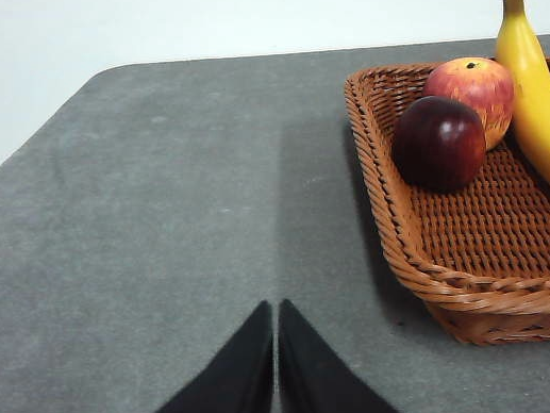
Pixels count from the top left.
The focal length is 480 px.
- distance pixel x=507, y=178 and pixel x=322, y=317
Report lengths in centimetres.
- Around 18.6 cm.
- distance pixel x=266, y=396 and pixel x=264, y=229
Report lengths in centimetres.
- Around 24.2 cm.
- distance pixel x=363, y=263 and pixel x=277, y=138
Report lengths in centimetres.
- Around 19.7 cm.
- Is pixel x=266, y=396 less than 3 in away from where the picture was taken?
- no
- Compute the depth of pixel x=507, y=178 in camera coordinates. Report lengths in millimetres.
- Around 356 mm.
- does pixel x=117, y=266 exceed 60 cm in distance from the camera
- no
